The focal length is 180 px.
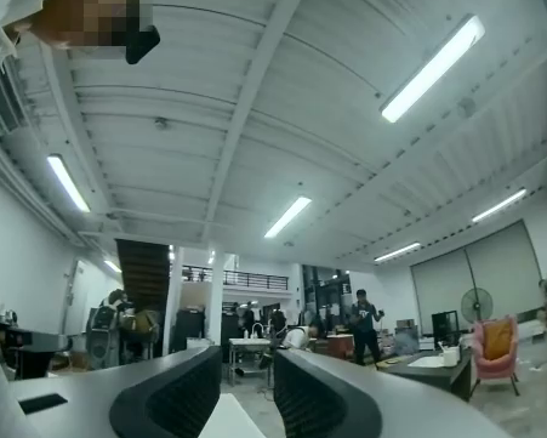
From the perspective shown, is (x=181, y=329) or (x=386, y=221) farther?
(x=386, y=221)

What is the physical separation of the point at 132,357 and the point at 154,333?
65.0cm

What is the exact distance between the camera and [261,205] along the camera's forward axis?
3029mm

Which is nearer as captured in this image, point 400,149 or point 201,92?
point 201,92

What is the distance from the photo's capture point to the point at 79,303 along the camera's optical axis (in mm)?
2920

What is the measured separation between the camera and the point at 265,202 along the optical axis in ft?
9.692

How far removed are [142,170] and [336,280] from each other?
551.2cm

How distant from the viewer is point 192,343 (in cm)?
225.2

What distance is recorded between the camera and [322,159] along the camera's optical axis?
89.70 inches

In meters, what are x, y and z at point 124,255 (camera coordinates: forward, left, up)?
(3.410, 3.489, -0.729)

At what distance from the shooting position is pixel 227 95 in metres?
1.562

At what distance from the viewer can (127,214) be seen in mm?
2855

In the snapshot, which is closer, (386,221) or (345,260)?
(386,221)

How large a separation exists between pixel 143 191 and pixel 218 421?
9.784 ft

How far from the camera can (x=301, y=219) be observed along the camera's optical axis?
134.50 inches

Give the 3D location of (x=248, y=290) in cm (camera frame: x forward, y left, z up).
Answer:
(465.9, 66.8, -193.0)

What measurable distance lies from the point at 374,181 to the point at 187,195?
9.086 feet
